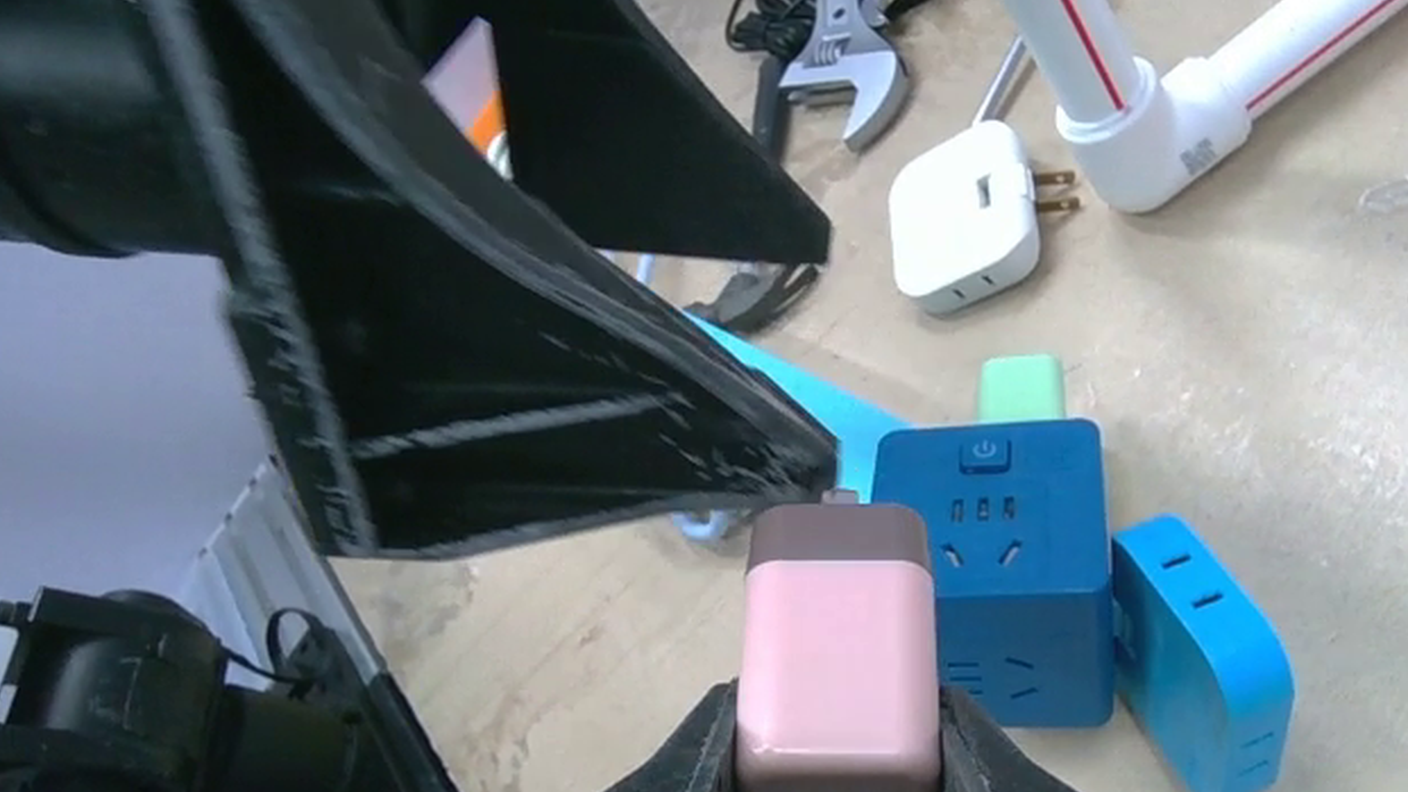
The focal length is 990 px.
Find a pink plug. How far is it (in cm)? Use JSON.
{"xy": [837, 645], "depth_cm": 12.6}
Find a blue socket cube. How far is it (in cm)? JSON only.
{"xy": [1001, 559], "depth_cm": 23.5}
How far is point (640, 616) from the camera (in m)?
0.409
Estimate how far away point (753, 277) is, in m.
0.429
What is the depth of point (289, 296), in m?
0.129
